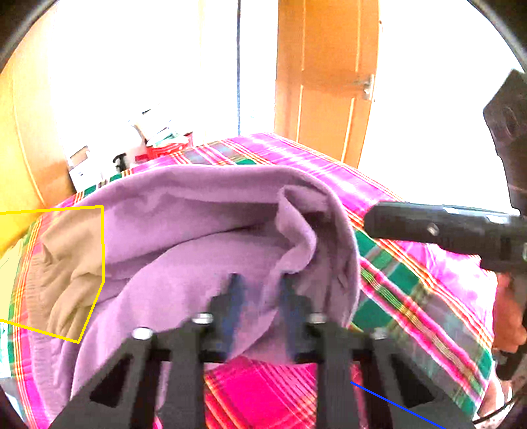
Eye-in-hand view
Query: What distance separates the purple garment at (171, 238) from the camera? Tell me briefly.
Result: 15 centimetres or so.
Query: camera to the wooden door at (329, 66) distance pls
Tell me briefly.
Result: Approximately 104 centimetres.
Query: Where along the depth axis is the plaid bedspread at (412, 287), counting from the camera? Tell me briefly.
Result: Maybe 19 centimetres.
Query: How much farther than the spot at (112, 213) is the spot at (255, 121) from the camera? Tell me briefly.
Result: 168 centimetres more distance.
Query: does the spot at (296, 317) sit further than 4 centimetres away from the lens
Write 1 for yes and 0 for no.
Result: 1
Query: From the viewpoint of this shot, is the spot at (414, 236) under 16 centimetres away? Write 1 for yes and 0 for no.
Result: 1
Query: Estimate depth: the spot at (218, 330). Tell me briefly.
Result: 7 centimetres or so.
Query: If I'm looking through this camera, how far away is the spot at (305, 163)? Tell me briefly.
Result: Close to 42 centimetres.
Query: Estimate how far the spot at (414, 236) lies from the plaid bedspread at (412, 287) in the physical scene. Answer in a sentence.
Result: It comes to 16 centimetres.
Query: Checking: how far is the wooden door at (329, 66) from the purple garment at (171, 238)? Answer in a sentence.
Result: It's about 154 centimetres.
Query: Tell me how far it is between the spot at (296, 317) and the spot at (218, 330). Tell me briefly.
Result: Just about 3 centimetres.
